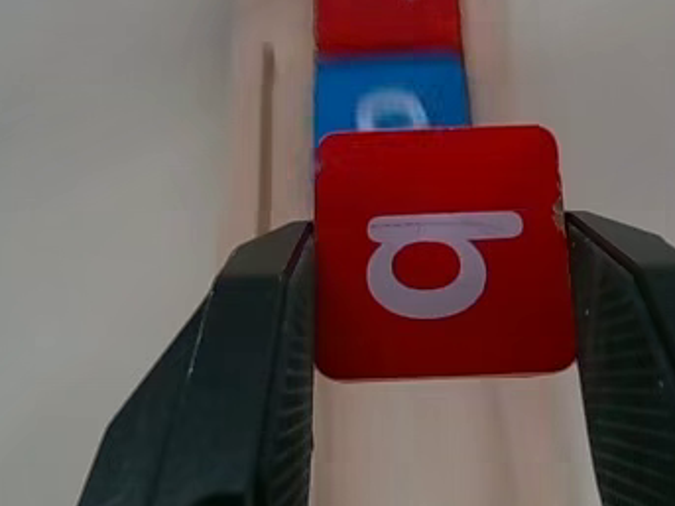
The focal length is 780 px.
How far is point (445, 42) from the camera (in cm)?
16.0
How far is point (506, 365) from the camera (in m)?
0.095
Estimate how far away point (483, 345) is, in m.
0.096
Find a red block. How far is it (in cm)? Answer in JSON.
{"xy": [441, 237], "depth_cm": 10.0}
